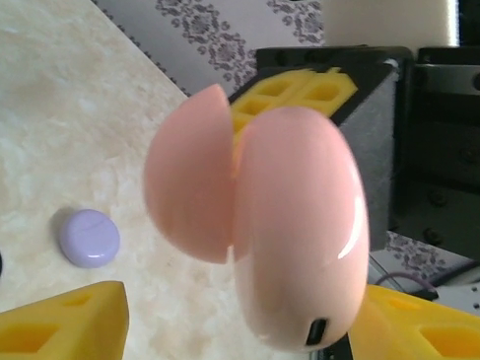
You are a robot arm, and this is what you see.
> Where along the depth axis is the pale pink plastic charging case, counting from the camera?
[A] 6.9 cm
[B] 22.1 cm
[C] 12.4 cm
[D] 39.3 cm
[A] 6.9 cm
> How wide is the pale pink plastic charging case where the fingers would close on it?
[A] 8.2 cm
[B] 3.9 cm
[B] 3.9 cm
> Give me the longest visible dimension of the pale pink plastic charging case.
[A] 11.8 cm
[B] 25.2 cm
[C] 5.5 cm
[D] 2.6 cm
[C] 5.5 cm
